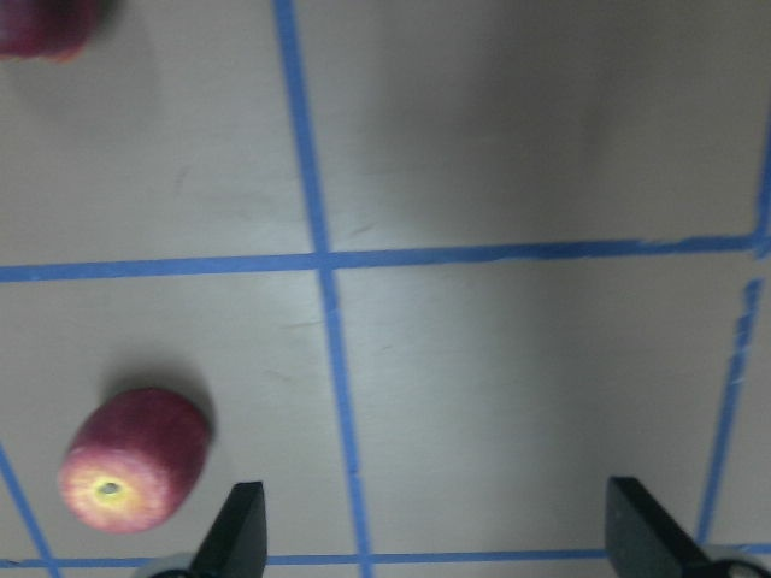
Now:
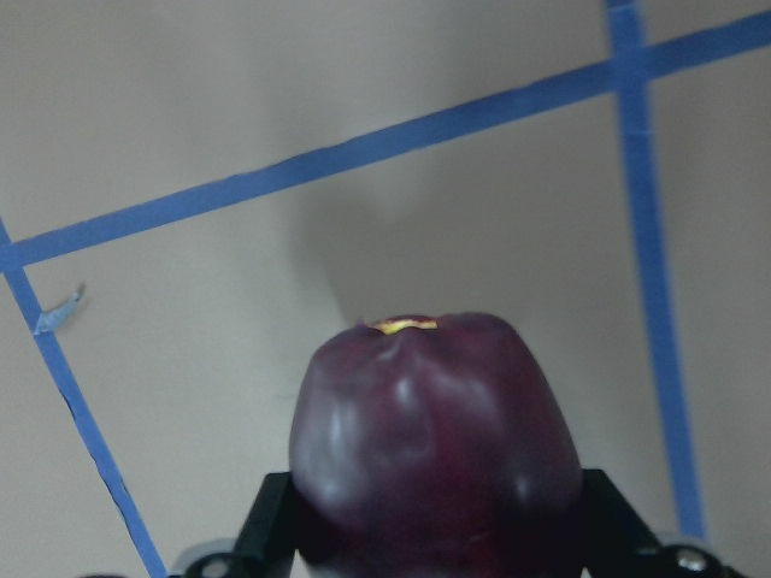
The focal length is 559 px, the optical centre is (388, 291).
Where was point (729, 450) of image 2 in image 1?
[336, 75]
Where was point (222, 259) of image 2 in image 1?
out of view
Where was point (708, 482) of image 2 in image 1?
[322, 103]
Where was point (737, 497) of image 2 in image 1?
[342, 121]
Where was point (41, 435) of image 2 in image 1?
out of view
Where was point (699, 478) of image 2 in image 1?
[315, 98]
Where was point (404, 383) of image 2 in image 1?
out of view
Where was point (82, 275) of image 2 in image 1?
out of view
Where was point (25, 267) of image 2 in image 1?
out of view
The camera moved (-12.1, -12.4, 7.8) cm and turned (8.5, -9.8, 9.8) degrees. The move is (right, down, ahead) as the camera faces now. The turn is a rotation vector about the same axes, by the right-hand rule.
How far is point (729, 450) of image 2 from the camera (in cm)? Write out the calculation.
In image 1: (336, 75)
Lens distortion: small
Without the rotation = (336, 75) rotated by (-8.5, 9.8, -9.8) degrees = (404, 170)
Shift in x = 404 - 729 = -325 px
Pixels from centre = 404 - 388 = 16 px
Depth = (focal length * move right - pixels from centre * move ahead) / shift = (559 * (-12.1) - 16 * 7.8) / (-325) = (-6763.9 - 124.8) / (-325) = -6888.7 / (-325) = 21.2 cm
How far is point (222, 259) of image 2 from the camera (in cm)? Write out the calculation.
In image 1: out of view, so can't triangulate
Depth: about 21.2 cm
